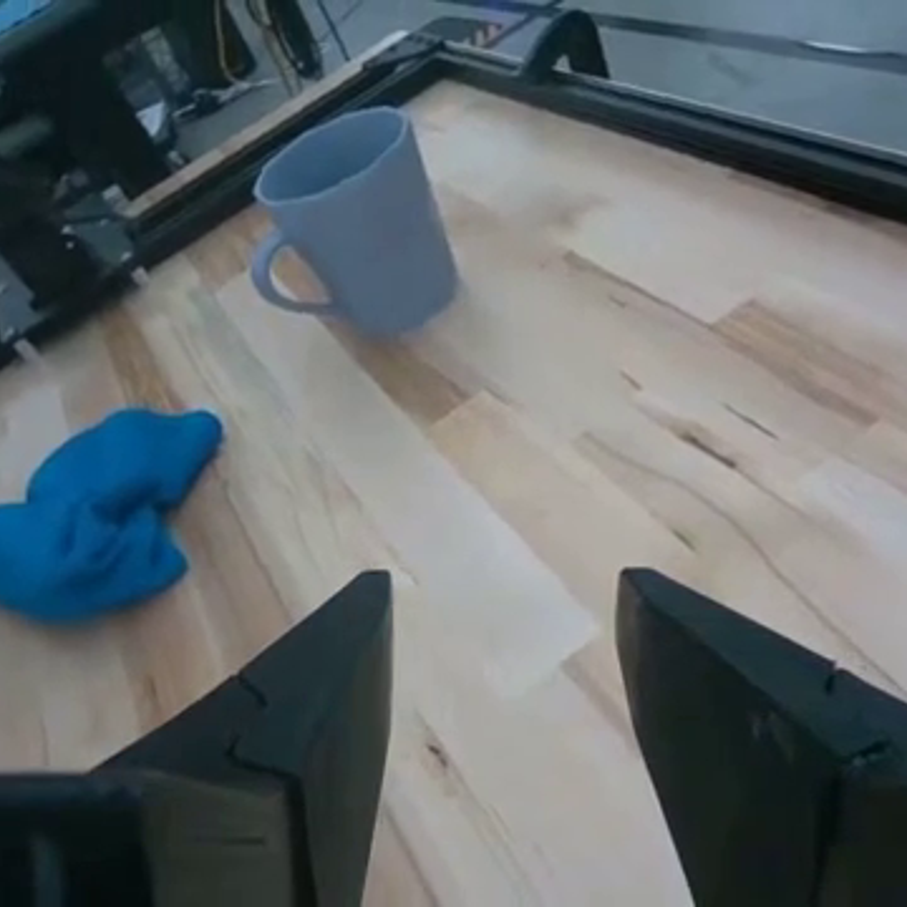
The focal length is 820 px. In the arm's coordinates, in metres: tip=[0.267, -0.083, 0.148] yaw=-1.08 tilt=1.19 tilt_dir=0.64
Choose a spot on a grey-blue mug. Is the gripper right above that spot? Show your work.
Grey-blue mug: pixel (341, 187)
Where the gripper would land: below the picture
Gap right in the picture ≈ -0.080 m
Gap up in the picture ≈ 0.308 m
Picture right, in the arm's axes = (cos(yaw), sin(yaw)) = (cos(-1.08), sin(-1.08)) = (0.471, -0.882)
Picture up, in the arm's axes = (-sin(yaw), cos(yaw)) = (0.882, 0.471)
Move = gap right · picture right + gap up · picture up = -0.080 · (0.471, -0.882) + 0.308 · (0.882, 0.471) = (0.234, 0.216) m
New position = tip + move = (0.267, -0.083) + (0.234, 0.216) = (0.501, 0.133) m
Distance to move = √(0.234² + 0.216²) = 0.318 m
Lined up (within 0.02 m)? 0.318 ≥ 0.02, so no
